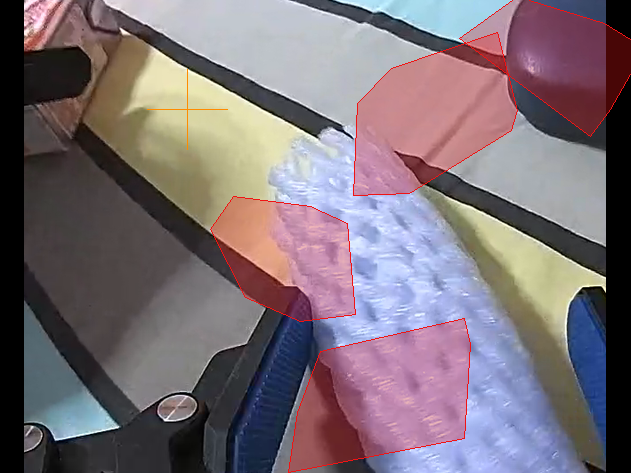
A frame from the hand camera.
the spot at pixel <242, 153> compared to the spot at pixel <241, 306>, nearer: spot at pixel <241, 306>
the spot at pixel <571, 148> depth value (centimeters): 14.1
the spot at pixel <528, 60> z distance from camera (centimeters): 13.6
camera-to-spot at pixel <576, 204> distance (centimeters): 13.2
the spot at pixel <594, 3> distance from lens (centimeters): 13.3
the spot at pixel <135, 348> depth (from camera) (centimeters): 14.5
